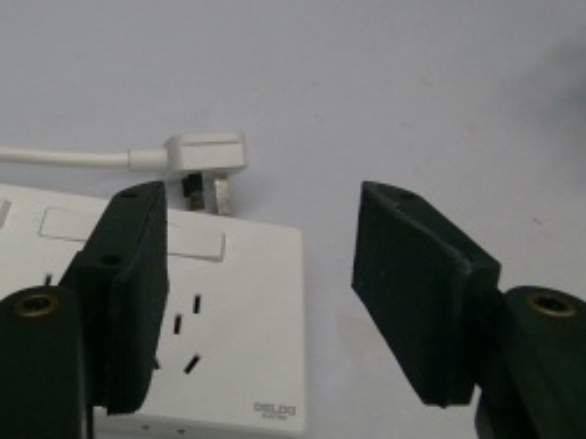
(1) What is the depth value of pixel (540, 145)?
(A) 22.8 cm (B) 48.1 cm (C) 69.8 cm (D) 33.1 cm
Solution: D
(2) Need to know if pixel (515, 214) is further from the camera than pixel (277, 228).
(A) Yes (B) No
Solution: A
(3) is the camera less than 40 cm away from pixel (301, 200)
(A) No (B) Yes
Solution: B
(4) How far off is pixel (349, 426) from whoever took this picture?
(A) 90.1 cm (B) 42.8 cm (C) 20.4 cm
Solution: C
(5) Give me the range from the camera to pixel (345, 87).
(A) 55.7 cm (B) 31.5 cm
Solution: B
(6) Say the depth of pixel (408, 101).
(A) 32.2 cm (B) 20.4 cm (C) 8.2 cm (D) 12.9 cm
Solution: A
